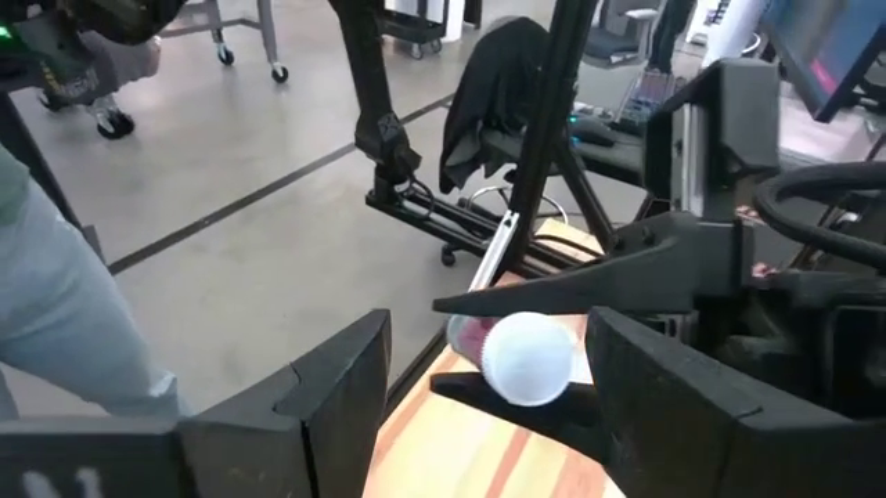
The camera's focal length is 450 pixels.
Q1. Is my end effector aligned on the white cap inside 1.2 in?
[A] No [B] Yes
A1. B

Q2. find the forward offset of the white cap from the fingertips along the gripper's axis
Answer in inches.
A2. 0.6 in

